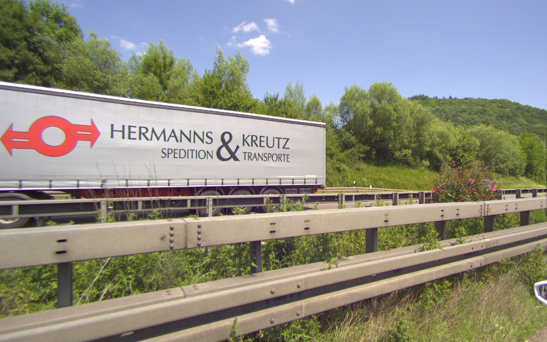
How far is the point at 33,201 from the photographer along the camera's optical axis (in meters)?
3.23

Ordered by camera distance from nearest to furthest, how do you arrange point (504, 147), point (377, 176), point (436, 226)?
point (436, 226) < point (377, 176) < point (504, 147)

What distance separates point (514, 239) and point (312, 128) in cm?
972

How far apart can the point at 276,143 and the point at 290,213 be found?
8.06 metres

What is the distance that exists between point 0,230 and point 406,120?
134 feet

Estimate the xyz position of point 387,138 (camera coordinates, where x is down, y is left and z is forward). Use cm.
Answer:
(-426, -1440, 3619)

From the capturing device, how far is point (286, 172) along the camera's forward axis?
12455mm

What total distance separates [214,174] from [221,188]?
2.90 ft

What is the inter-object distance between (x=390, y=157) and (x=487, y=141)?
23402mm

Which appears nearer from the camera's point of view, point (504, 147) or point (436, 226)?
point (436, 226)

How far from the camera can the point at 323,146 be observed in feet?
44.6

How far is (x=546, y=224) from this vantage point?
4.46m

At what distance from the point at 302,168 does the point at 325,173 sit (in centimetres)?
136

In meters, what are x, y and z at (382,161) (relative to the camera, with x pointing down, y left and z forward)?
(-1.48, -14.61, 38.37)

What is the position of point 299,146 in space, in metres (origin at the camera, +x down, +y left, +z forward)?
(-1.16, -1.09, 12.88)

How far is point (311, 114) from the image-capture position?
30.7m

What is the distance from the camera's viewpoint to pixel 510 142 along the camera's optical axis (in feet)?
201

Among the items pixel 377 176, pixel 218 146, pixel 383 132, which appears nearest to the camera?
pixel 218 146

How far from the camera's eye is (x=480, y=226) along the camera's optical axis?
4.35 meters

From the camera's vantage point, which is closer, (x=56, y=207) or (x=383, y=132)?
(x=56, y=207)

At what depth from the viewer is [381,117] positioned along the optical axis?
3620 centimetres

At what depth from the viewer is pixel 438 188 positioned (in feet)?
20.2

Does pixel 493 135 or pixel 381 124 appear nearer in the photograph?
pixel 381 124
